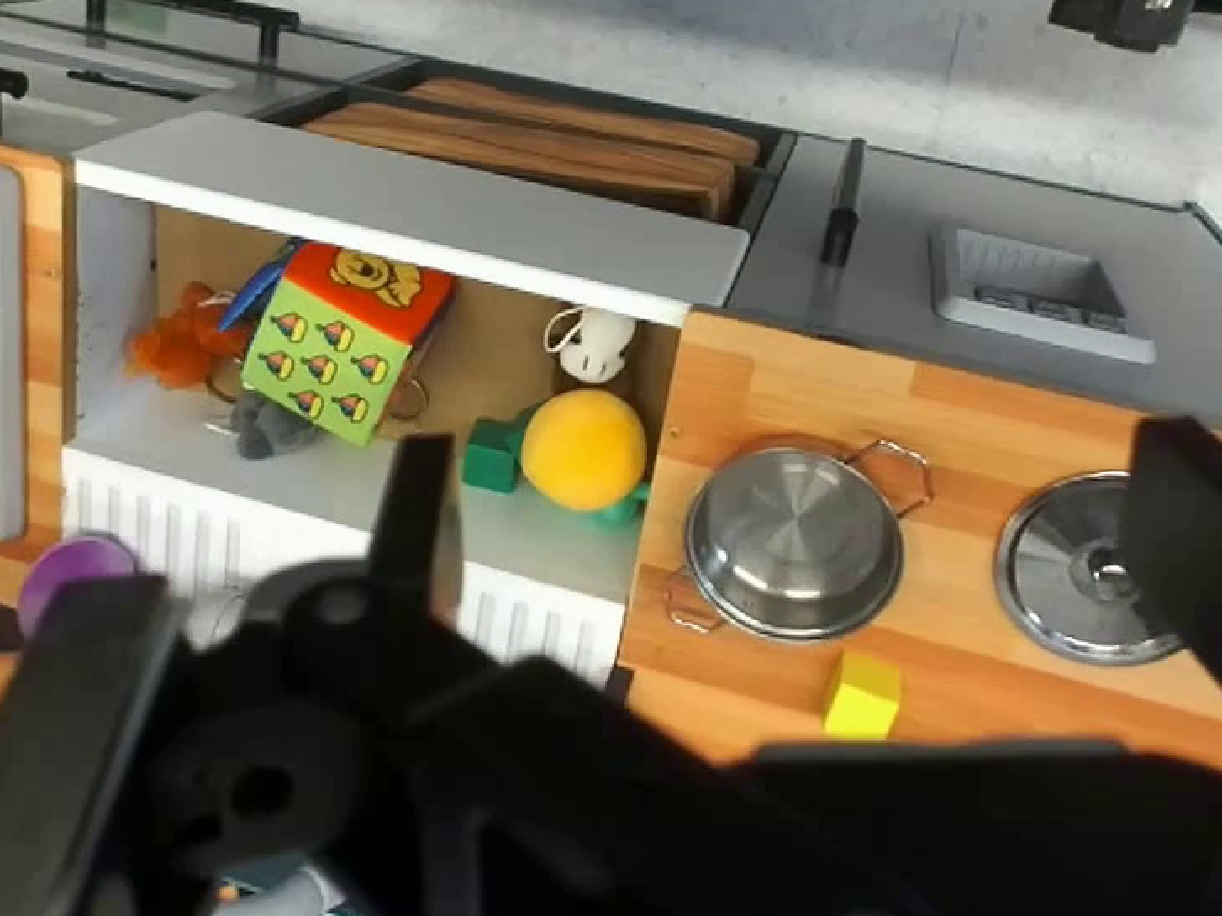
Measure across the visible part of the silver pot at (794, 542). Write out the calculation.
True size ~ 9.4 cm
Opposite edges: (793, 450), (806, 641)
Apparent size = sqrt((806 - 793)**2 + (641 - 450)**2) = 191 px
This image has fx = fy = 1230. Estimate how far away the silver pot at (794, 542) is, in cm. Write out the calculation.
Distance from the camera = focal length * true size / apparent size = 1230 * 9.4 / 191 = 60.5 cm
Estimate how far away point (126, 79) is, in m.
0.866
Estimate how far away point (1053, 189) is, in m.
1.000
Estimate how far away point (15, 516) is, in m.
0.730
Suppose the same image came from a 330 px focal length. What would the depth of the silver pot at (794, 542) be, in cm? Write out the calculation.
Distance from the camera = focal length * true size / apparent size = 330 * 9.4 / 191 = 16.2 cm
